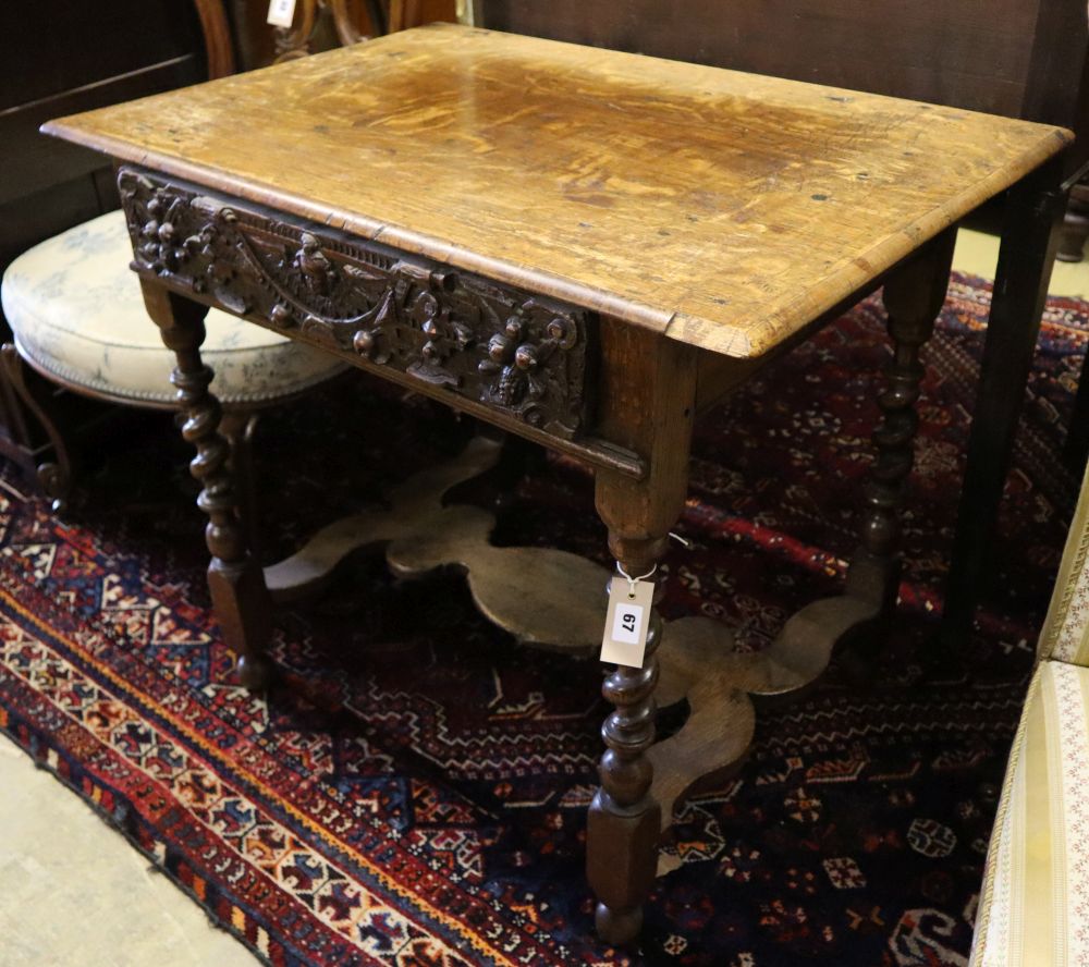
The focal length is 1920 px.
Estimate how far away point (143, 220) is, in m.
2.136
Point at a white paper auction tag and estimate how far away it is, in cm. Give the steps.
Position in the image: (627, 622)
Endpoints: (621, 663), (633, 582)
Size in the image = √((633 − 621)² + (663 − 582)²) = 82 px
Actual size ≈ 8.3 cm
Distance from the camera = focal length × actual size ÷ size in the image = 1920 × 8.3 ÷ 82 = 194.3 cm
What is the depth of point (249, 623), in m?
2.508
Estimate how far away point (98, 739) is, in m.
2.499
